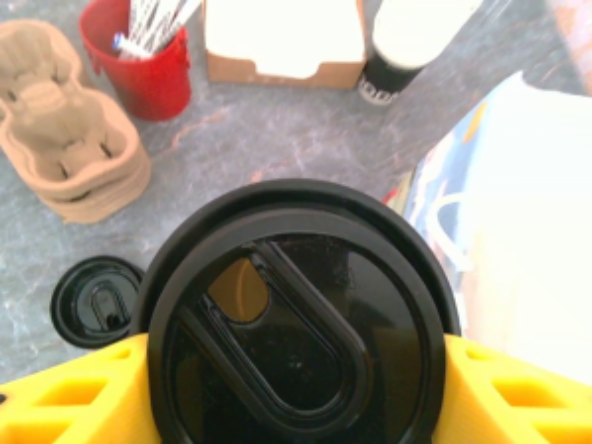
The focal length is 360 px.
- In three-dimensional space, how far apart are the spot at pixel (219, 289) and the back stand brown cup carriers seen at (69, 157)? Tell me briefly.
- Around 35.6 cm.
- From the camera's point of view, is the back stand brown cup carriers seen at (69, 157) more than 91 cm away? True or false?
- false
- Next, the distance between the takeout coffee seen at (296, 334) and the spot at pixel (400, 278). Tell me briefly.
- They're about 2.9 cm apart.
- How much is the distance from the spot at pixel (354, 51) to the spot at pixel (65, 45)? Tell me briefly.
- My estimate is 33.8 cm.
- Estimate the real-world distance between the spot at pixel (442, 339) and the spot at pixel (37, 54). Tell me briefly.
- Straight line: 48.3 cm.
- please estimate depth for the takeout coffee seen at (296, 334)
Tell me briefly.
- I'd estimate 8.9 cm.
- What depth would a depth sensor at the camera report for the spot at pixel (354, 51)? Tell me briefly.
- I'd say 47.7 cm.
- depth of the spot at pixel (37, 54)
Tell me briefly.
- About 39.0 cm.
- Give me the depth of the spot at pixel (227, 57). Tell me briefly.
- Roughly 44.8 cm from the viewpoint.
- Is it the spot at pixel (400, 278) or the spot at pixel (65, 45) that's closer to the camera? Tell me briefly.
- The spot at pixel (400, 278) is nearer.
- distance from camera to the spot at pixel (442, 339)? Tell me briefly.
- The depth is 8.4 cm.
